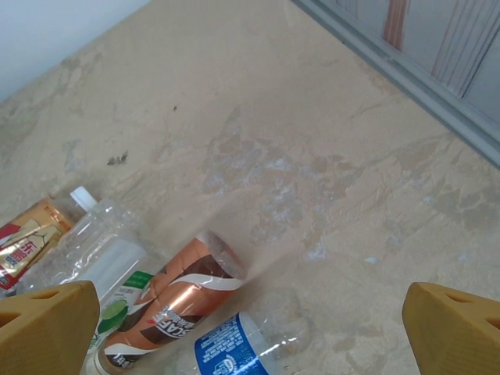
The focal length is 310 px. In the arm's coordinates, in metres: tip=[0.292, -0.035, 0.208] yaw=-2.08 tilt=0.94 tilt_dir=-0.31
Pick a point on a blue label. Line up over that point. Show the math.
Blue label: at (224, 351)
Going straight down, the gripper lands at: (313, 320)
Error right in the picture ~ -0.059 m
Error up in the picture ~ -0.023 m
Picture right, in the arm's axes = (cos(yaw), sin(yaw)) = (cos(-2.08), sin(-2.08)) = (-0.487, -0.873)
Picture up, in the arm's axes = (-sin(yaw), cos(yaw)) = (0.873, -0.487)
Move = error right * picture right + error up * picture up = -0.059 * (-0.487, -0.873) + (-0.023) * (0.873, -0.487) = (0.009, 0.063) m
Goal = tip + move = (0.292, -0.035) + (0.009, 0.063) = (0.301, 0.028) m
Length of the move = sqrt(0.009**2 + 0.063**2) = 0.064 m
Lined up already (within 0.02 m)? 0.064 >= 0.02, so no
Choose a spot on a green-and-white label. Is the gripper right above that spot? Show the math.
Green-and-white label: at (113, 312)
Going straight down, the gripper lands at: (313, 320)
Error right in the picture ~ -0.172 m
Error up in the picture ~ 0.006 m
Picture right, in the arm's axes = (cos(yaw), sin(yaw)) = (cos(-2.08), sin(-2.08)) = (-0.487, -0.873)
Picture up, in the arm's axes = (-sin(yaw), cos(yaw)) = (0.873, -0.487)
Move = error right * picture right + error up * picture up = -0.172 * (-0.487, -0.873) + 0.006 * (0.873, -0.487) = (0.089, 0.147) m
Goal = tip + move = (0.292, -0.035) + (0.089, 0.147) = (0.381, 0.112) m
Length of the move = sqrt(0.089**2 + 0.147**2) = 0.172 m
Lined up (within 0.02 m)? 0.172 >= 0.02, so no
